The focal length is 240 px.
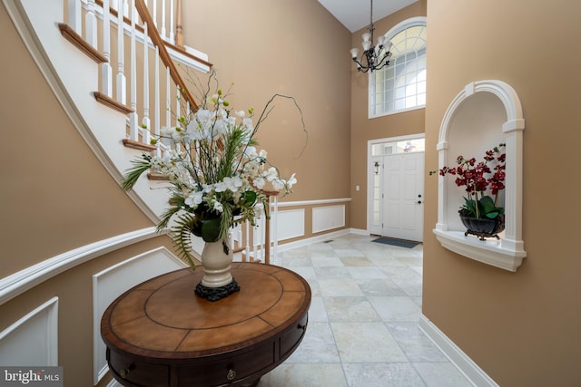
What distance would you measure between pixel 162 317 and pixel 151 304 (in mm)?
131

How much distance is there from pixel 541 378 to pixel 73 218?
2.25 metres

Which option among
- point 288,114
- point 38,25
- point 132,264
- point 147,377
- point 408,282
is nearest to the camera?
point 147,377

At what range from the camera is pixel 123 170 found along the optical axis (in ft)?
4.06

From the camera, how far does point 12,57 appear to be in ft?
2.54

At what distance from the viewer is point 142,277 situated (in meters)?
1.43

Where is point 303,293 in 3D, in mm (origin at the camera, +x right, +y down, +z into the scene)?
(59, 448, 1057)

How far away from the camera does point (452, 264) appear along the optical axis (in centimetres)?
170

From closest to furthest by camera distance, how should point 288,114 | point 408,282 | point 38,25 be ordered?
point 38,25 < point 408,282 < point 288,114

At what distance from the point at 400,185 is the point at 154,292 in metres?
5.02

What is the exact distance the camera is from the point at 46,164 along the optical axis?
0.89 meters

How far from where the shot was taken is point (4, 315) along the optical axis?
750mm

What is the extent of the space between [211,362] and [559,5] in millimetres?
1983

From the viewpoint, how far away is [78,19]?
1.06m

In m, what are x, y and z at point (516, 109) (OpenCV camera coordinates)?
(1.15, -0.43, 1.20)

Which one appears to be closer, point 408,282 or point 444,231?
point 444,231

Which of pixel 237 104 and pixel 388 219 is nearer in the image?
pixel 237 104

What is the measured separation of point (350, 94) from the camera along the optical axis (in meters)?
5.70

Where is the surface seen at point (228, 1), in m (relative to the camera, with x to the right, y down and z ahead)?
(-0.88, -2.74, 3.35)

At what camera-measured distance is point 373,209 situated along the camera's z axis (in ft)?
18.0

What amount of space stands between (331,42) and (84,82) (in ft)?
17.4

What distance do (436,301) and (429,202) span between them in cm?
78

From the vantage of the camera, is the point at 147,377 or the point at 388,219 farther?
the point at 388,219
